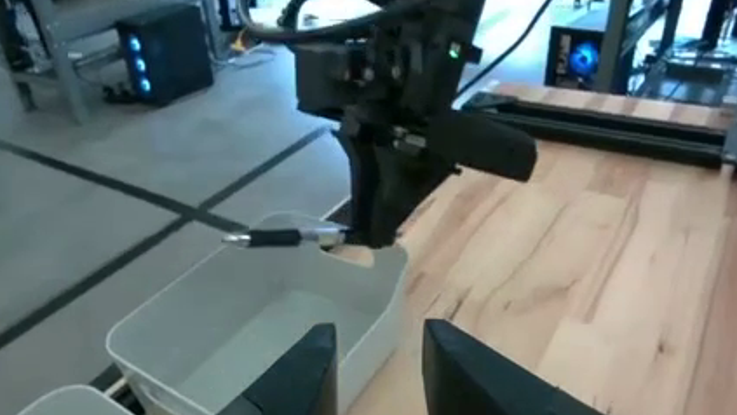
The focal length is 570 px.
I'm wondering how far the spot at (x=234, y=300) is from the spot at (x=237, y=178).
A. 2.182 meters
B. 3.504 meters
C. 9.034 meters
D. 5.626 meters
A.
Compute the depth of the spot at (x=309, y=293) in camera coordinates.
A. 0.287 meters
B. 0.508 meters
B.
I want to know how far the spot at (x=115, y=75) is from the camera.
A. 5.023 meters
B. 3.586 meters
B.
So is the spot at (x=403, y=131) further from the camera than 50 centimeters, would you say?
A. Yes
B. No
B.
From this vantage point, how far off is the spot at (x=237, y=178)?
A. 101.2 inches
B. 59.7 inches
A.
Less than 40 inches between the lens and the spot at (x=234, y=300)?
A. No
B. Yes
B.
